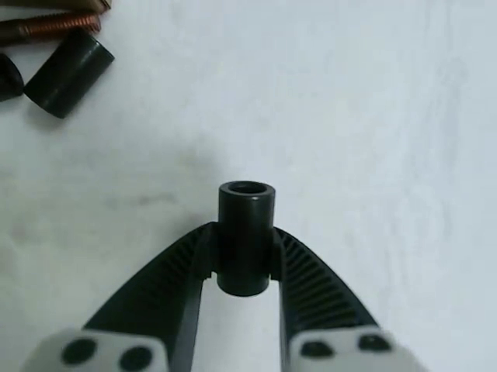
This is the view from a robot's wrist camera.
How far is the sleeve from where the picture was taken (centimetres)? 11.9 cm.
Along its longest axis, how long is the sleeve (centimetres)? 4.3 cm.
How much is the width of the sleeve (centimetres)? 2.1 cm.
